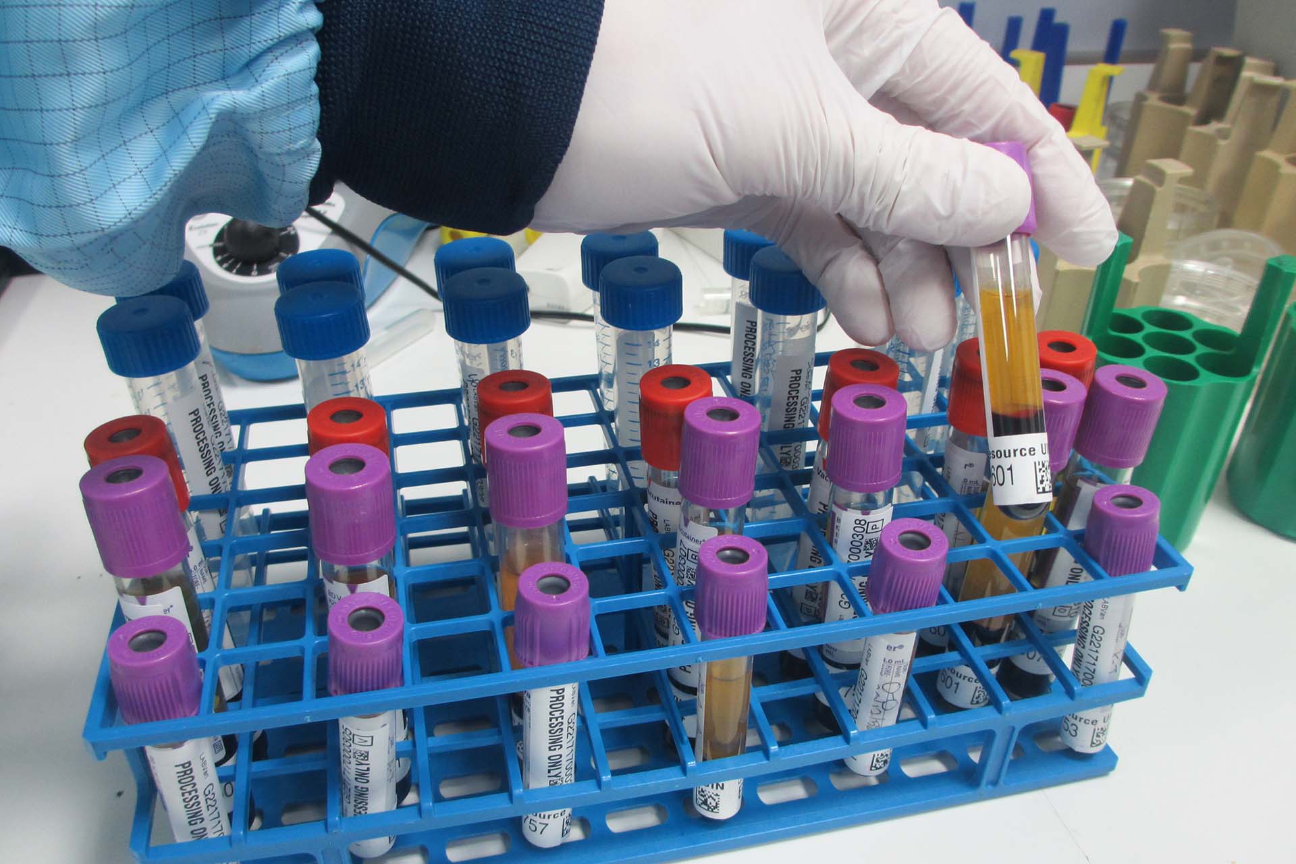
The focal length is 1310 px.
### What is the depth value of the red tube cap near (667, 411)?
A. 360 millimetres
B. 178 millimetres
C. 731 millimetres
A. 360 millimetres

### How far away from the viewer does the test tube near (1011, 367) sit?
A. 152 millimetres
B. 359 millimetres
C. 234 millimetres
B. 359 millimetres

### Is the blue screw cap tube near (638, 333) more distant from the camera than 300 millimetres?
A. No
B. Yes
B. Yes

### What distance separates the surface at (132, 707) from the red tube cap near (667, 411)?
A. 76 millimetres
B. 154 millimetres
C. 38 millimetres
B. 154 millimetres

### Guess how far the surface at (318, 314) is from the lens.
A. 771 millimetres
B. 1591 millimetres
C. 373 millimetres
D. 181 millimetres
C. 373 millimetres

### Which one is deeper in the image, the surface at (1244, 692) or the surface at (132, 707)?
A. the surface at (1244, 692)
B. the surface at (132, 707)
A. the surface at (1244, 692)

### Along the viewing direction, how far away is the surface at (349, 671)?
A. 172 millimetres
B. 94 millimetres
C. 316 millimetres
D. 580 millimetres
C. 316 millimetres

